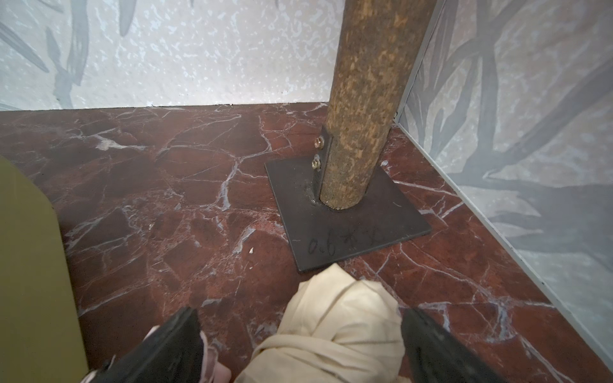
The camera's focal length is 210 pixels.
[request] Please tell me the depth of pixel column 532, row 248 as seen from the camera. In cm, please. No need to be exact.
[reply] 25 centimeters.
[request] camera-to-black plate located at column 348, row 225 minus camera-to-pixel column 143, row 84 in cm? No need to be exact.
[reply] -16 centimeters.
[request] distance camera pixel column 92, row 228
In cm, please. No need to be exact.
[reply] 21 centimeters.
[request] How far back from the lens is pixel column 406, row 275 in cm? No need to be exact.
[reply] 19 centimeters.
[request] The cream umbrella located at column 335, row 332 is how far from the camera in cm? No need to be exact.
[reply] 11 centimeters.
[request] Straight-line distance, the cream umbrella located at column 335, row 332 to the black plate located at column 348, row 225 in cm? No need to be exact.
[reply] 12 centimeters.
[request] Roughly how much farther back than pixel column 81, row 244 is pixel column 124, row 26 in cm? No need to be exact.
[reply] 13 centimeters.
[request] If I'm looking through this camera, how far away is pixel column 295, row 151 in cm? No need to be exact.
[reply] 30 centimeters.
